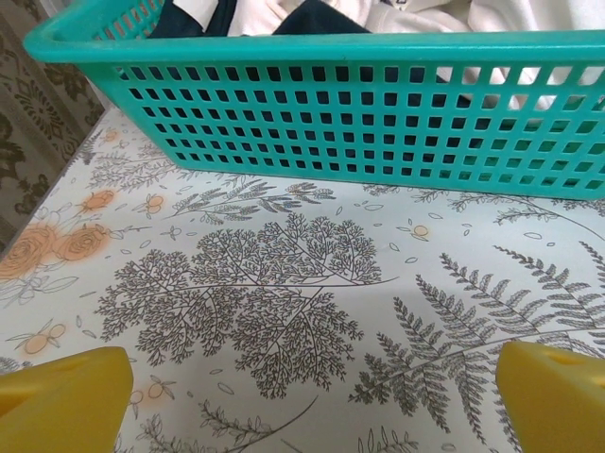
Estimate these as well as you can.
**Fingertips to the basket near (338, 108), what's the distance?
[1] 127 mm
[2] 60 mm**
[1] 127 mm

